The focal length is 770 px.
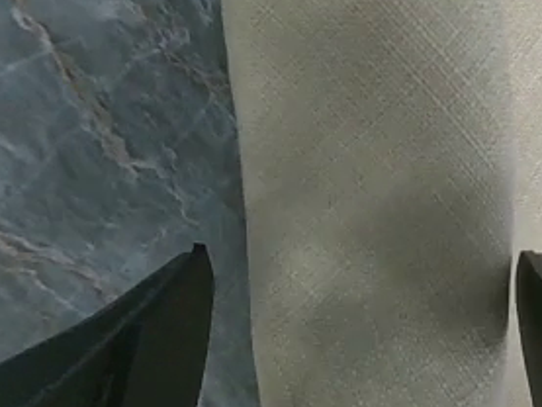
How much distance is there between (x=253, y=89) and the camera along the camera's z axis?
0.490 ft

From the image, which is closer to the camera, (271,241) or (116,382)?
(116,382)

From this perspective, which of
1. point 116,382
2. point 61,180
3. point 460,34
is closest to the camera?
point 116,382

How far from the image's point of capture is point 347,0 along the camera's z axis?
140 millimetres

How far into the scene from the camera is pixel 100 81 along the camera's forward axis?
0.156 metres

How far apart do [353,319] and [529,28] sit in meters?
0.086

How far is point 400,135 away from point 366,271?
0.089 feet

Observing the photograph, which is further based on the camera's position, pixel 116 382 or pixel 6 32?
pixel 6 32

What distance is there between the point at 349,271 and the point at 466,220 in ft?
0.081

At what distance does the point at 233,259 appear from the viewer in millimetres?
176

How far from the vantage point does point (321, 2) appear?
0.464ft

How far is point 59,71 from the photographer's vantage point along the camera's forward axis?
15.3 centimetres

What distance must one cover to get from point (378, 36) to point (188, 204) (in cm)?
5.7

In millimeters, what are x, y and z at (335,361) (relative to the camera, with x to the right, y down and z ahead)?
(13, 31, 152)

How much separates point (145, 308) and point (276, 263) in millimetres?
42

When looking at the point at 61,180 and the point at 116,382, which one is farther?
the point at 61,180

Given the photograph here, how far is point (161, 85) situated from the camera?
16.0 cm

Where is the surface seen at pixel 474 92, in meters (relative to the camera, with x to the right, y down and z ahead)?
(0.039, -0.021, 0.141)

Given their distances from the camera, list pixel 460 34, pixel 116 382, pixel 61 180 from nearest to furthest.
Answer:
pixel 116 382 < pixel 460 34 < pixel 61 180

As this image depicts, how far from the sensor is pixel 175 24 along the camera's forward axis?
0.157 m

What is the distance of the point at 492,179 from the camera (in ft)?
0.474

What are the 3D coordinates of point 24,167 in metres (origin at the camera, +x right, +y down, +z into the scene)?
(-0.048, -0.007, 0.157)

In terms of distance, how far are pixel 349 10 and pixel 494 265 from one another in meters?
0.057
